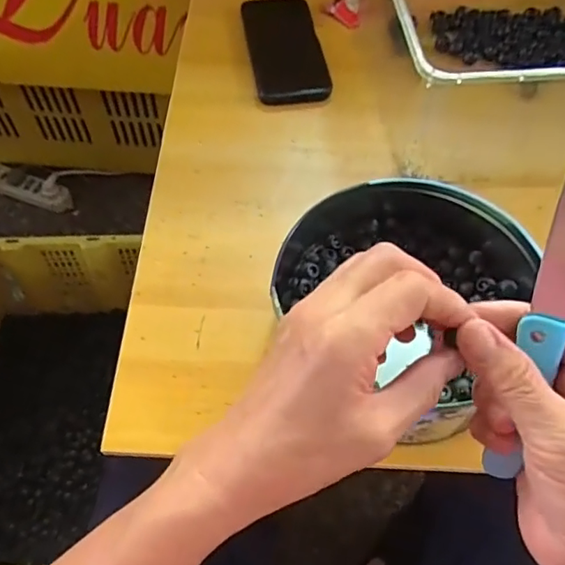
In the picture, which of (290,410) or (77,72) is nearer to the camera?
(290,410)

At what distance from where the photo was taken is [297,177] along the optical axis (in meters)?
0.517

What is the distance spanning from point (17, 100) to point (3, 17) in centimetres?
27.5

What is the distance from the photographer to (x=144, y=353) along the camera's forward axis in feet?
1.368

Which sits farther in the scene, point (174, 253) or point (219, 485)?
point (174, 253)

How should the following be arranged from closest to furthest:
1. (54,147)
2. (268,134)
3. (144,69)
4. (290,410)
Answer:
(290,410), (268,134), (144,69), (54,147)

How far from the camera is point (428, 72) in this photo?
381 millimetres

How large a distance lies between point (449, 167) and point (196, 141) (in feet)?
0.817

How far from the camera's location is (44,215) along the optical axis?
43.58 inches

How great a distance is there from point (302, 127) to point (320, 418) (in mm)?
393

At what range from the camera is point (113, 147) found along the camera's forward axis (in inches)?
42.24

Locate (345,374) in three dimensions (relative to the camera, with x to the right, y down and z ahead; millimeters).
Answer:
(26, 38, 223)

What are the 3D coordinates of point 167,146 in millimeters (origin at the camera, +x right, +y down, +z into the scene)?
(-113, -134, 524)

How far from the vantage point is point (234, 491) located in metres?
0.229

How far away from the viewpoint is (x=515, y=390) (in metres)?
0.241

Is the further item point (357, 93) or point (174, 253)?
point (357, 93)

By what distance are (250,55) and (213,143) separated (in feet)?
0.407

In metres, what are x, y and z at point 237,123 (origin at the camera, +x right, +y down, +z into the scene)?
(-0.047, -0.164, 0.555)

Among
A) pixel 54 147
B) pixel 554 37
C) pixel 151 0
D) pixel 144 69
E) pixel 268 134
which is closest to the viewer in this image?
pixel 268 134

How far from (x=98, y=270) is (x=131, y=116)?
34.7 centimetres

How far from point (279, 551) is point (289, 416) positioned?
733mm

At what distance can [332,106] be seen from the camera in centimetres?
56.1

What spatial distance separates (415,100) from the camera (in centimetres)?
54.8
